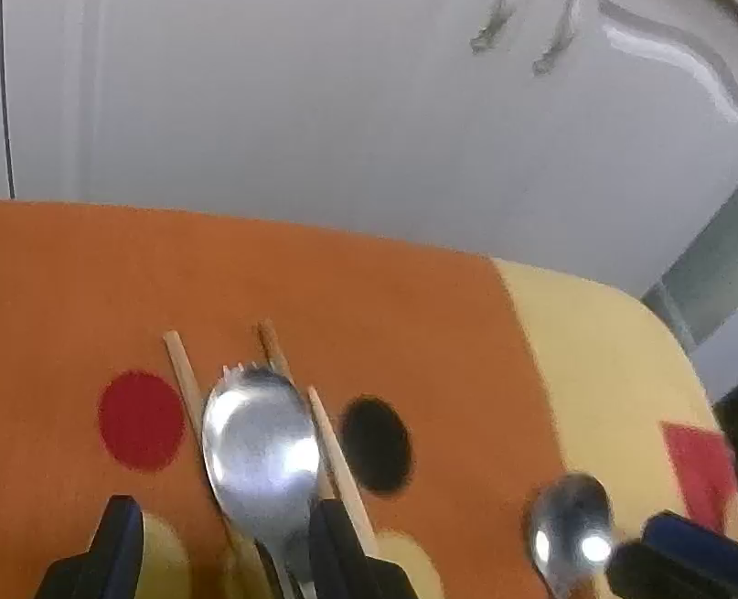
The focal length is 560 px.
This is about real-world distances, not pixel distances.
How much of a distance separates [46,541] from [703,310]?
92.1 cm

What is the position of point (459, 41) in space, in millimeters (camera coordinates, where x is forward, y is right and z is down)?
(477, 94, -235)

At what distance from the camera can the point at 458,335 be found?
24.5cm

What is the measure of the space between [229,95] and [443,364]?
35.8cm

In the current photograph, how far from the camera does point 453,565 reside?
0.173 metres

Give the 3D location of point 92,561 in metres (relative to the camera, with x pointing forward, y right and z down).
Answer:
(0.080, -0.046, 0.045)

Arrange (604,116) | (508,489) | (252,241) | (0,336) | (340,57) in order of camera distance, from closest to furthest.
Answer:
(0,336), (508,489), (252,241), (340,57), (604,116)

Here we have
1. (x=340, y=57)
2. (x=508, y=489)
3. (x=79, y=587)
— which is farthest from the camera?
(x=340, y=57)

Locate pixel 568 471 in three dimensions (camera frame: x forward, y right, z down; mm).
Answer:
(221, 88, 68)

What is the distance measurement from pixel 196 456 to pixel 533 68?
1.629ft

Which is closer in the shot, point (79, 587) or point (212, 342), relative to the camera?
point (79, 587)

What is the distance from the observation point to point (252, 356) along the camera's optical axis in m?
0.196

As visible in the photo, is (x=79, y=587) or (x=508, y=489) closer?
(x=79, y=587)

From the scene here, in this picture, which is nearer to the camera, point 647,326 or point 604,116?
point 647,326

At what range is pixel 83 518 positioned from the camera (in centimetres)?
13.6

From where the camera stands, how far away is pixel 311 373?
0.661 feet

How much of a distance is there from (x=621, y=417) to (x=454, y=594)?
5.48 inches

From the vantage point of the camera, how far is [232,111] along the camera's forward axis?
19.25 inches

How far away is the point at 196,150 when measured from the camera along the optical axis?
512 millimetres

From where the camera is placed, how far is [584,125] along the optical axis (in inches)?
22.55

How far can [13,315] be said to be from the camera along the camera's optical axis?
0.553ft

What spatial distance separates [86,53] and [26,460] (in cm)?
39.8

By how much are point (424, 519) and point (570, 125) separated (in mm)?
515
